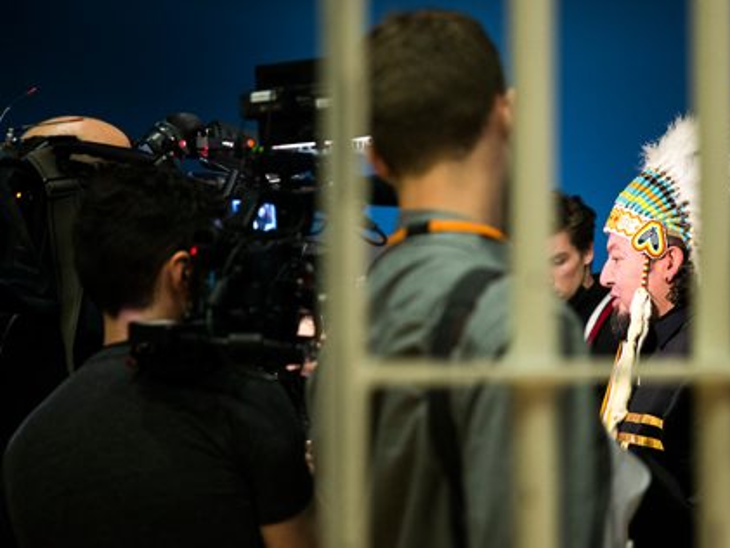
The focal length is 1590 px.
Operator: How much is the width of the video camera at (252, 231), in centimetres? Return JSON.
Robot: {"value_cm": 32.4}
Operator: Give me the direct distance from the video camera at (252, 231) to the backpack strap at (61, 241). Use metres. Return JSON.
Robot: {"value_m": 0.634}
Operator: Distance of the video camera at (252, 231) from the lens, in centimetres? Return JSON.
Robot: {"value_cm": 200.9}
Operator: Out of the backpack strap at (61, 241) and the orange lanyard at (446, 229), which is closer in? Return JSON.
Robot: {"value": "orange lanyard"}
